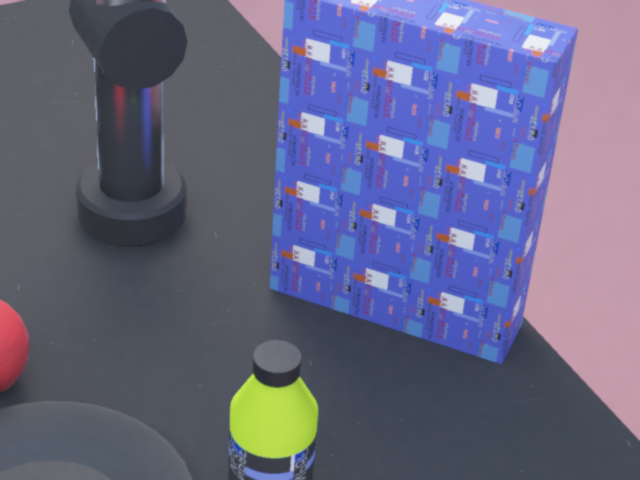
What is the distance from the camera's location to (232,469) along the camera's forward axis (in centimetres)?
95.4

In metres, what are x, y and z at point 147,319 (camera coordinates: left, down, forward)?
(0.137, 0.063, 1.159)

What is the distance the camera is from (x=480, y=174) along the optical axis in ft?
3.442

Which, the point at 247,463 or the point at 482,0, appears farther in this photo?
the point at 482,0

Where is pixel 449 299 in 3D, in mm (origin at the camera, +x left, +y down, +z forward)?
(-100, 46, 1126)

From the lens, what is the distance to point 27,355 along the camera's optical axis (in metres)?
1.070

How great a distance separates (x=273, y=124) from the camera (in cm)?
139.2

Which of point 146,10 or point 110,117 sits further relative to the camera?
point 110,117

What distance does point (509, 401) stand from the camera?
43.69 inches

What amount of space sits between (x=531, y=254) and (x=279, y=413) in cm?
29.5

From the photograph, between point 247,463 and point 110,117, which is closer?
point 247,463

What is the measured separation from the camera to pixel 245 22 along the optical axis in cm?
154.4

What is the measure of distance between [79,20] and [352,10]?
24.8 centimetres

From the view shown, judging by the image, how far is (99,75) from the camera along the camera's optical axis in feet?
3.801

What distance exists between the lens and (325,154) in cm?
109.6

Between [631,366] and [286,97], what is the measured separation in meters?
1.563

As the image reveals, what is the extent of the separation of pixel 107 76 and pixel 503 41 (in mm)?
318

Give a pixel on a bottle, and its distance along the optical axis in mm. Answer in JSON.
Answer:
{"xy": [273, 419], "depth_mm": 913}
